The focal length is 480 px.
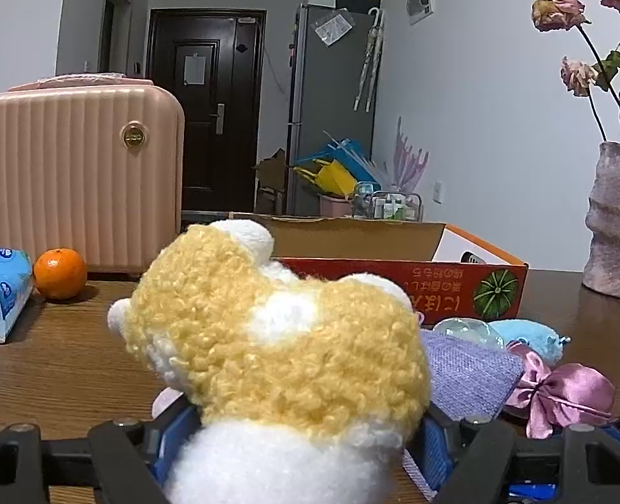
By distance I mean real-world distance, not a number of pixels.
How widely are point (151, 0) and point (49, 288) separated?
4.77m

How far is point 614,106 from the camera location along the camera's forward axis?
3.015 feet

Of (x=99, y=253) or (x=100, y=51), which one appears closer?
(x=99, y=253)

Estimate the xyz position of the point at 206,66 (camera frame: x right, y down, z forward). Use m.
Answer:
(-1.037, -1.890, 4.513)

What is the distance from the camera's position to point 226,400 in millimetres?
113

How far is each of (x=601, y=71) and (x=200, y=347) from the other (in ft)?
2.19

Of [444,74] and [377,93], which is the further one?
[377,93]

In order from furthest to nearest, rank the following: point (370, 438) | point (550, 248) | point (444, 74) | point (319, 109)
point (319, 109)
point (444, 74)
point (550, 248)
point (370, 438)

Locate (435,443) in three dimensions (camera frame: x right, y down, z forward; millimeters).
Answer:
(31, 46, 107)

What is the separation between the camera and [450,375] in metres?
0.27

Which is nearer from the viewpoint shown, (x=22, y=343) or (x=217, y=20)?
(x=22, y=343)

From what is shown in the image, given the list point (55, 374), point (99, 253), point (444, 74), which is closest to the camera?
point (55, 374)

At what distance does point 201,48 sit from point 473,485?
16.382ft

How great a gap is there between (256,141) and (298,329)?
190.68 inches

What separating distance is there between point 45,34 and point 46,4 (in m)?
0.19

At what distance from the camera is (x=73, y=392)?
1.040 feet

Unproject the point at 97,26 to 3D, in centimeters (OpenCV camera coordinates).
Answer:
(-151.3, -164.4, 291.3)

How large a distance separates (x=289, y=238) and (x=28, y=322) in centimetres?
37.6

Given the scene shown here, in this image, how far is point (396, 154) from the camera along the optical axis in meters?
2.62

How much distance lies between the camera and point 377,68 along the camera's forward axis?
118.65 inches

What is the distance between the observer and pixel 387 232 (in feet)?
2.30

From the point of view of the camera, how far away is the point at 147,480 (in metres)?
0.07

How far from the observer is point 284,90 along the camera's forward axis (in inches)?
184.82
